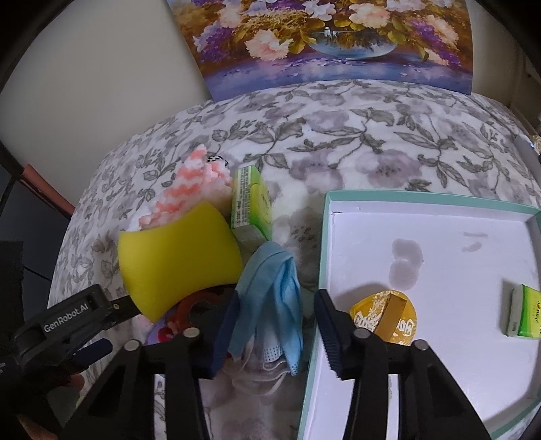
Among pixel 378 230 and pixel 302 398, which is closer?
pixel 302 398

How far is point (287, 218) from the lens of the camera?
19.7 centimetres

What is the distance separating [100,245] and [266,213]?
309 millimetres

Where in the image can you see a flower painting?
[331,37]

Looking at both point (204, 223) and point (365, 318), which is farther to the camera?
point (204, 223)

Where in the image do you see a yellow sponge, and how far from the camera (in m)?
(179,257), 0.141 m

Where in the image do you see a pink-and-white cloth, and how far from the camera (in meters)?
[189,190], 0.175 meters

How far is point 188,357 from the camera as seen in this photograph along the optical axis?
6.1 centimetres

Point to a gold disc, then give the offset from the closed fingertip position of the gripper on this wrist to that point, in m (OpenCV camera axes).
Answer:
(385,315), offset (0.075, 0.015, -0.010)

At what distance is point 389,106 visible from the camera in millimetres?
232

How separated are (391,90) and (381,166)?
21.1cm

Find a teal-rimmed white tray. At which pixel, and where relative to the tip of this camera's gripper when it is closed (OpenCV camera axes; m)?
(326, 237), offset (0.038, -0.037, 0.020)

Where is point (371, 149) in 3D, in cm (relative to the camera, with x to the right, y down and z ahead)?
(11.3, -10.3, 20.6)

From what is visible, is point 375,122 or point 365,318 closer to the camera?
point 365,318

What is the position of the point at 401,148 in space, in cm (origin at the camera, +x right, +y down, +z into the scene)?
(15.1, -10.7, 19.5)

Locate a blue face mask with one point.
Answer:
(274, 294)

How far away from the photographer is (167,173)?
0.973 ft

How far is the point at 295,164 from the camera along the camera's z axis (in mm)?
223

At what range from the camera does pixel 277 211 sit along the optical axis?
203 millimetres

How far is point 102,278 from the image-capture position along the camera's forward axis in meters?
0.24

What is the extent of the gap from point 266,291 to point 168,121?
514 mm

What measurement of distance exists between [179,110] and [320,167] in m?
0.47

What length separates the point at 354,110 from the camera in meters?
0.23
